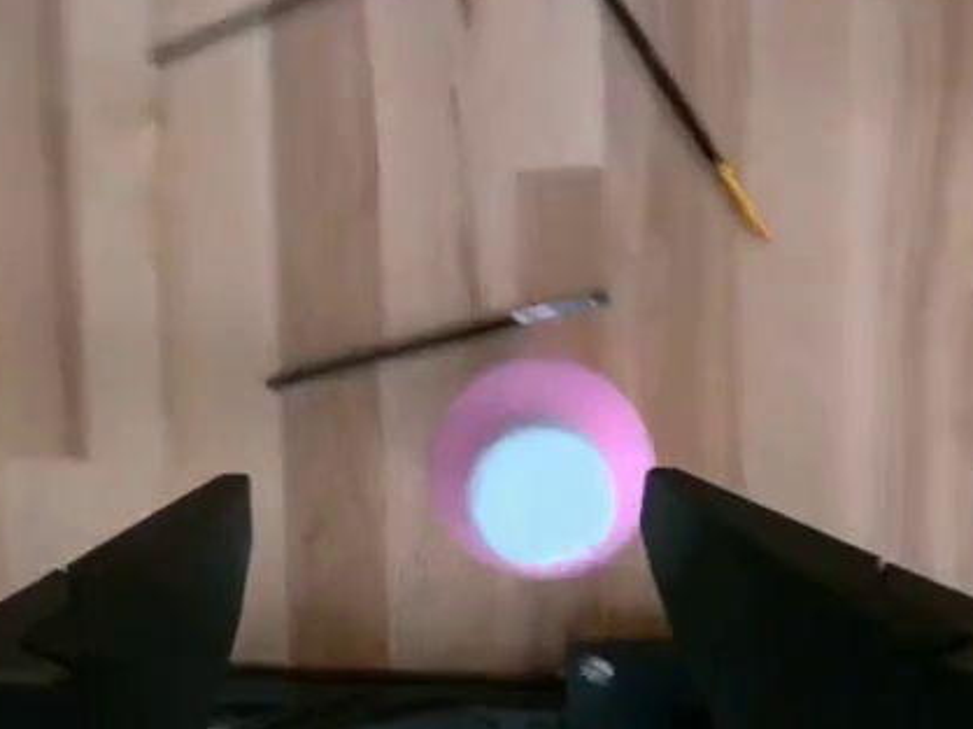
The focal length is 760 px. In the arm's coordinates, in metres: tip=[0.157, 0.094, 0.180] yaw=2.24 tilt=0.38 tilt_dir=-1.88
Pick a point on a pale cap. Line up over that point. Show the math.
Pale cap: pixel (543, 490)
Where the gripper would land: (486, 460)
Offset right in the picture ≈ 0.011 m
Offset up in the picture ≈ -0.006 m
Picture right, in the arm's axes = (cos(yaw), sin(yaw)) = (cos(2.24), sin(2.24)) = (-0.620, 0.784)
Picture up, in the arm's axes = (-sin(yaw), cos(yaw)) = (-0.784, -0.620)
Move = offset right × picture right + offset up × picture up = 0.011 × (-0.620, 0.784) + (-0.006) × (-0.784, -0.620) = (-0.002, 0.012) m
New position = tip + move = (0.157, 0.094) + (-0.002, 0.012) = (0.155, 0.106) m
Length of the move = √((-0.002)² + 0.012²) = 0.012 m
Lined up before moving (within 0.02 m)? 0.012 < 0.02, so yes
